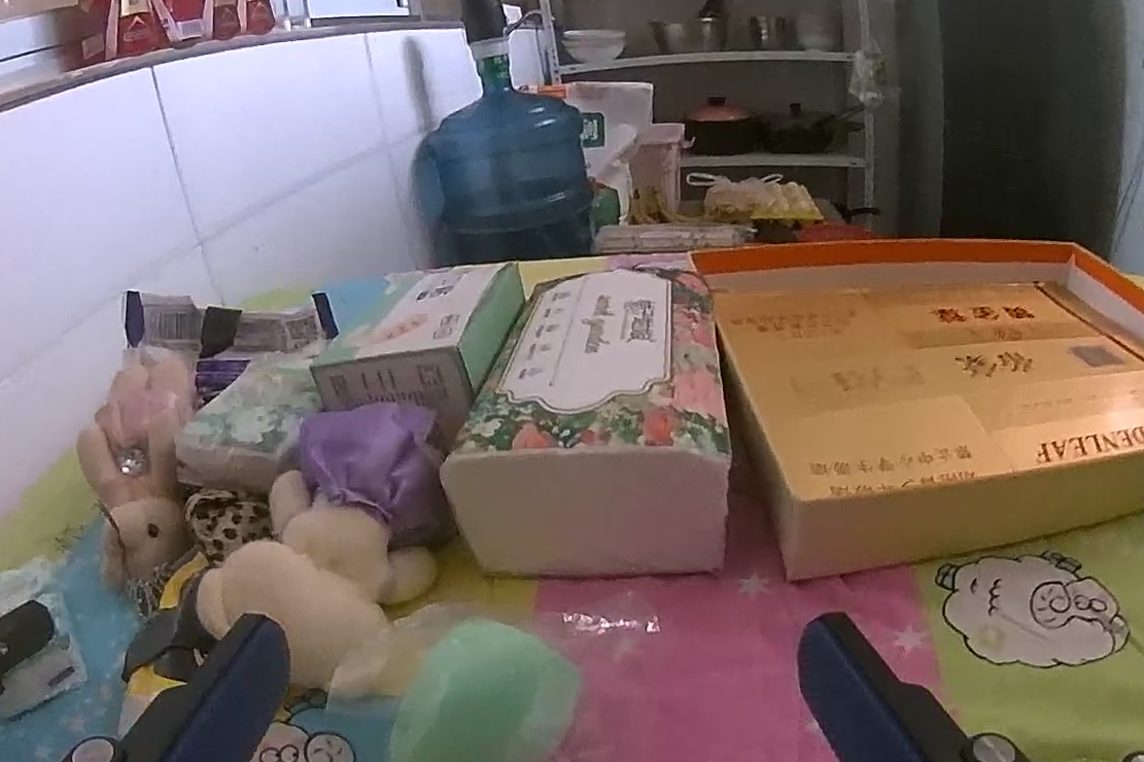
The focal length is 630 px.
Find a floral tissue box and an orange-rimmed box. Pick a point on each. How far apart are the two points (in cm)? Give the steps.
Floral tissue box: pixel (592, 454), depth ≈ 17.6 cm
Orange-rimmed box: pixel (1044, 399), depth ≈ 23.1 cm
Offset in the image plane ≈ 22.4 cm
Depth offset = 23.1 - 17.6 = 5.5 cm
Straight-line distance = √(offset in the image plane² + depth offset²) = √(22.4² + 5.5²) = 23.1 cm
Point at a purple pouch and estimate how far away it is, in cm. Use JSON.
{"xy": [369, 459], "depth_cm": 19.9}
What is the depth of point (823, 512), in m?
0.17
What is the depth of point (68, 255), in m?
0.38
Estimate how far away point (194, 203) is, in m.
0.52
